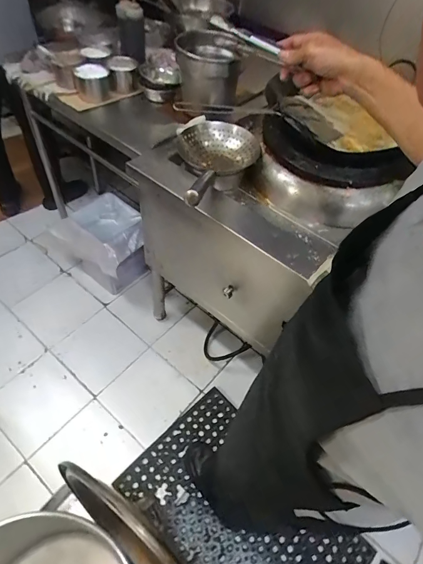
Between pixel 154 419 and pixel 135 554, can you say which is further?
pixel 154 419

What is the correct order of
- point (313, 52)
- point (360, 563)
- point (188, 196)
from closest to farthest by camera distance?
1. point (313, 52)
2. point (188, 196)
3. point (360, 563)

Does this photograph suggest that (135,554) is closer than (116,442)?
Yes

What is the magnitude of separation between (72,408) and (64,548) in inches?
22.36

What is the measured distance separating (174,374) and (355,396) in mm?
1216

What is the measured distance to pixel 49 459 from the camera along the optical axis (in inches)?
47.68

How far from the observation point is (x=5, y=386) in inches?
52.76

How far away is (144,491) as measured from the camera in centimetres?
116.4

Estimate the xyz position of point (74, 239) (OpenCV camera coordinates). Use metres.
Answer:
(-0.550, -0.172, 1.399)

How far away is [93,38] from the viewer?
53.17 inches

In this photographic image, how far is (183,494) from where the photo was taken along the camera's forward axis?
1.181m

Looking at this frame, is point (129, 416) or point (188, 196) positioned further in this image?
point (129, 416)

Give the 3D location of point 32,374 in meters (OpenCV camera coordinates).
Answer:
(-0.707, 0.367, 1.377)

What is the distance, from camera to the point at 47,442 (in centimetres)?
125.2

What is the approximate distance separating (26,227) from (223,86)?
1232mm

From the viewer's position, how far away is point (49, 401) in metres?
1.329

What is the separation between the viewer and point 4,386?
52.75 inches

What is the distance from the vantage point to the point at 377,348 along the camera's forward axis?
265 millimetres

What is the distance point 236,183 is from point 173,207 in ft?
0.631

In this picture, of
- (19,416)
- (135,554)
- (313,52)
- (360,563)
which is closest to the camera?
(313,52)

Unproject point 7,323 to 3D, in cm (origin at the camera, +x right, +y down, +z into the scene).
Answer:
(-86.6, 17.6, 148.0)

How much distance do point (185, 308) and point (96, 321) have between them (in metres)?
0.394

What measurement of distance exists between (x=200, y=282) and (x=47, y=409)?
2.594ft
